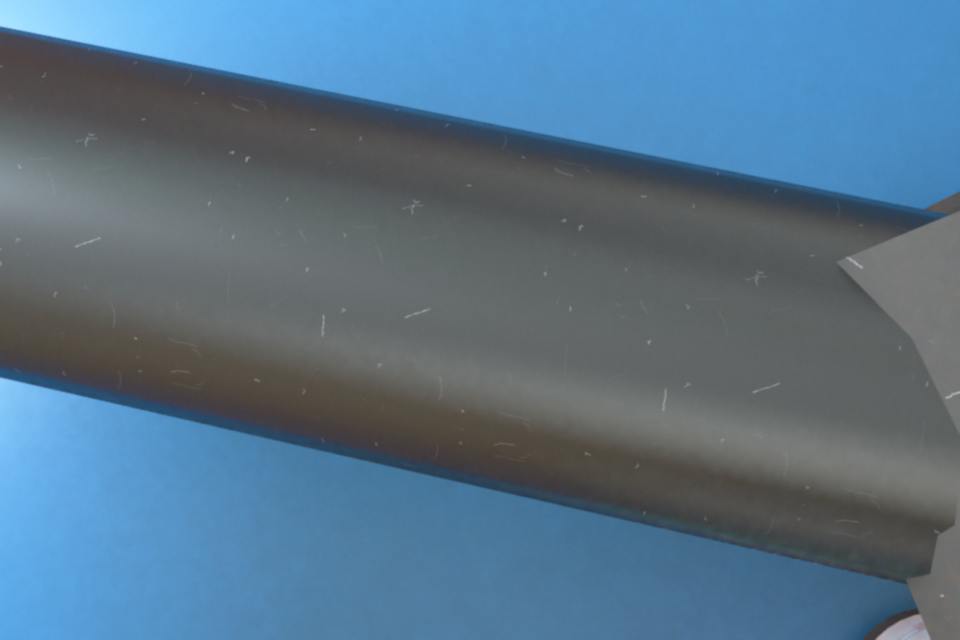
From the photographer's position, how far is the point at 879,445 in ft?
0.972

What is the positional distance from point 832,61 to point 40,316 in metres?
0.373

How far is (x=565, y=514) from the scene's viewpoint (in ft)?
2.029

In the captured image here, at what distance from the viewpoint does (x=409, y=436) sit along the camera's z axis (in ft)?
1.045

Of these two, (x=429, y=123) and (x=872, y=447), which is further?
(x=429, y=123)

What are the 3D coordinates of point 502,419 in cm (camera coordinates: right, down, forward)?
(0.4, 1.7, 30.9)

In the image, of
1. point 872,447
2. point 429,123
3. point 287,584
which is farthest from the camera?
point 287,584

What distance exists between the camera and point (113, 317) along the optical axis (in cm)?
31.8

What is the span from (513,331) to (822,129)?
13.61 inches

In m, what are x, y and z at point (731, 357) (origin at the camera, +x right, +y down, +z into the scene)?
(0.041, 0.006, 0.299)

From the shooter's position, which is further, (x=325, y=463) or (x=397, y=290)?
(x=325, y=463)

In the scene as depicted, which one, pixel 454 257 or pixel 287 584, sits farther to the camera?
pixel 287 584

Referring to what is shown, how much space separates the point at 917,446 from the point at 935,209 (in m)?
0.310

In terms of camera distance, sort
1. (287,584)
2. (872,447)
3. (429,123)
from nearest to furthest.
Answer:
(872,447), (429,123), (287,584)

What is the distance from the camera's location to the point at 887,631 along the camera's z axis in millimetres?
597

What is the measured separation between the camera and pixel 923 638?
56.0cm

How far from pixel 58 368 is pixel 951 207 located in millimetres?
346

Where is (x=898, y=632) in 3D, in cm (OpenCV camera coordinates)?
(13.4, 10.0, 58.6)

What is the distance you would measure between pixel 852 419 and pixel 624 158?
0.202 ft

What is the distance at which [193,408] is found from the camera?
1.082 feet

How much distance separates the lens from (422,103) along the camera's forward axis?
2.056ft

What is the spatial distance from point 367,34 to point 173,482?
0.166 metres

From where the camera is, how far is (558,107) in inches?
24.64
